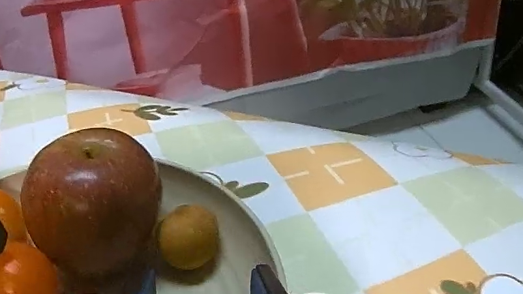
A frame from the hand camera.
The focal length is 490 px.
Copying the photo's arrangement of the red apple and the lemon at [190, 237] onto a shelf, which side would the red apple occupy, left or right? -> left
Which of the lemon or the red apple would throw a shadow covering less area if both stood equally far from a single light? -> the lemon
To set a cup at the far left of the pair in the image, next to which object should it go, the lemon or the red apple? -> the red apple
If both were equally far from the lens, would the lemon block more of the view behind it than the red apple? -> no
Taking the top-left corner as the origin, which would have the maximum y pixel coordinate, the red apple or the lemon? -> the lemon
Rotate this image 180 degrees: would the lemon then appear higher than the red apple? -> yes
